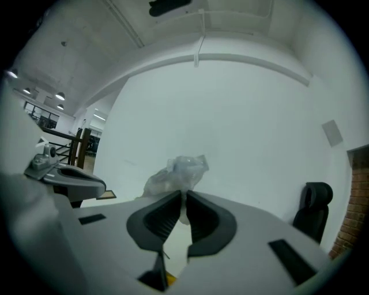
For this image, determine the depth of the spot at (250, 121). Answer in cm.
42.0 cm
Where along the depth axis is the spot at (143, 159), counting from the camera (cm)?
54.7 cm
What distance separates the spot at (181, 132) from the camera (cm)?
51.6 cm
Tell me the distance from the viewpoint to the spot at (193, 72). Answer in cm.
60.9 cm
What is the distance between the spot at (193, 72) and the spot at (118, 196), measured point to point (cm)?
120.0 cm
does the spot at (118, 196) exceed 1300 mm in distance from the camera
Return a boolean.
false
